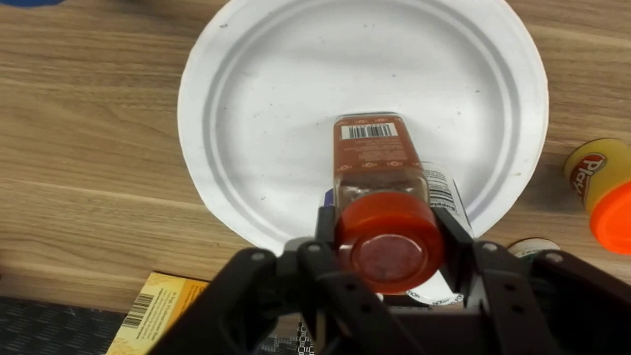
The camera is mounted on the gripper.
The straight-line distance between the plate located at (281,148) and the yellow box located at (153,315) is 19 cm.
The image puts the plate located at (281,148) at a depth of 25 cm.
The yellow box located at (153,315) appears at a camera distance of 31 cm.
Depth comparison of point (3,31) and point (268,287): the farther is point (3,31).
